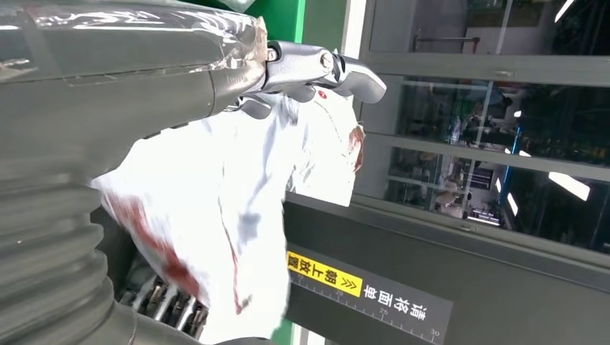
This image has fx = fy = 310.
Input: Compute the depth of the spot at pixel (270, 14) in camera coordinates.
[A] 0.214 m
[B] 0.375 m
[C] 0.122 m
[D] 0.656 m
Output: B
